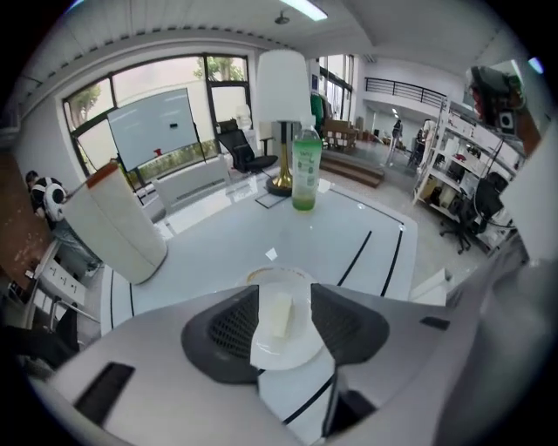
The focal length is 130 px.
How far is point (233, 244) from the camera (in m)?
0.279
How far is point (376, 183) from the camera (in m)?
2.136
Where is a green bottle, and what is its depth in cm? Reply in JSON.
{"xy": [305, 170], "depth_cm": 28.3}
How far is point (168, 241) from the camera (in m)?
0.281
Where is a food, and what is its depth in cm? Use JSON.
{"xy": [280, 314], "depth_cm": 17.0}
